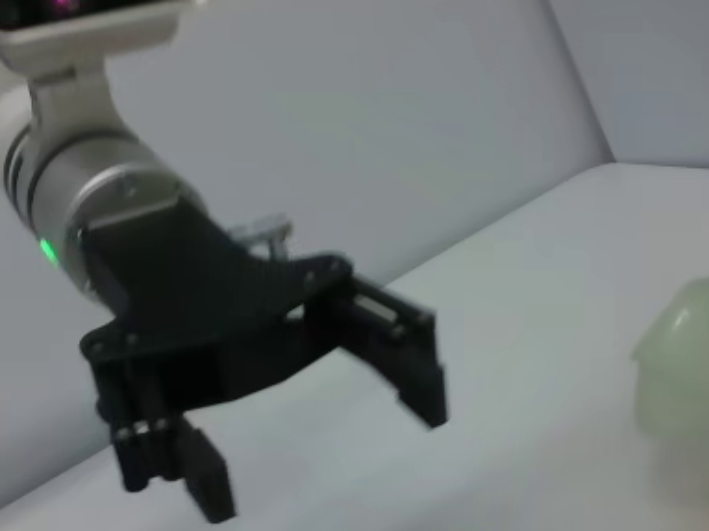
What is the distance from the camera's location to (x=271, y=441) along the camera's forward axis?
0.704 meters

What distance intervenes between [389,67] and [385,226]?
0.409 ft

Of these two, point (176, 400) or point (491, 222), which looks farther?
point (491, 222)

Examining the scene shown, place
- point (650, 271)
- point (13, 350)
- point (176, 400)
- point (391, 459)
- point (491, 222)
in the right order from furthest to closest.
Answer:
point (491, 222), point (13, 350), point (650, 271), point (391, 459), point (176, 400)

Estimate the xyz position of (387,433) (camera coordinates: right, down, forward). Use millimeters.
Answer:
(19, 97, 641)

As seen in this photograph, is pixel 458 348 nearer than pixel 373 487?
No

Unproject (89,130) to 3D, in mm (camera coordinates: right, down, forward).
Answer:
(-96, -49, 409)

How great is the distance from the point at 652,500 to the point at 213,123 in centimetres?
48.5

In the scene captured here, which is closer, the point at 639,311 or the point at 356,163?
the point at 639,311

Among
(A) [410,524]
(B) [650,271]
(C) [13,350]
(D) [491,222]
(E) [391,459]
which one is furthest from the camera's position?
(D) [491,222]

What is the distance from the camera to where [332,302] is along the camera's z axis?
370 mm

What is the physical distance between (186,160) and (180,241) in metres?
0.481

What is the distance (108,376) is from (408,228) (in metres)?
0.578

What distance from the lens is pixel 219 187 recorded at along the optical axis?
2.795 ft

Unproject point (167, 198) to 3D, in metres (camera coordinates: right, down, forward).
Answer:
(-0.065, -0.023, 0.389)

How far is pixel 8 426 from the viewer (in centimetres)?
81.3

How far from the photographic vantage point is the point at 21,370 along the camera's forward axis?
31.99 inches

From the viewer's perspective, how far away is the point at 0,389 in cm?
80.9

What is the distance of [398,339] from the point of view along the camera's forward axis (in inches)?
14.08

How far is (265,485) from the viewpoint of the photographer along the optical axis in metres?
0.649

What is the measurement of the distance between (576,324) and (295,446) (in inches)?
7.28

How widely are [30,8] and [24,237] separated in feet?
1.614

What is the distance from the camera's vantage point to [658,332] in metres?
0.487
